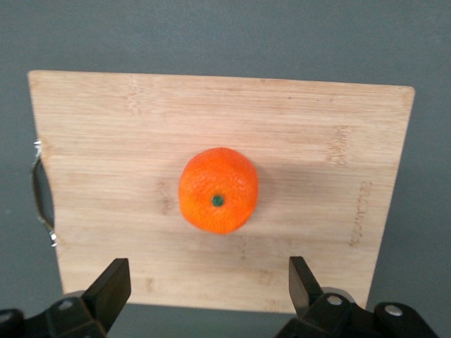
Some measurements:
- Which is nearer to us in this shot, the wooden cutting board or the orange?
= orange
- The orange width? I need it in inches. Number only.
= 2.4
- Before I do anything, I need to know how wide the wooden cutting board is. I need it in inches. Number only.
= 12.7
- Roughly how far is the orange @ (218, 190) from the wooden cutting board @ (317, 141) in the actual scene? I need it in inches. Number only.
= 4.1
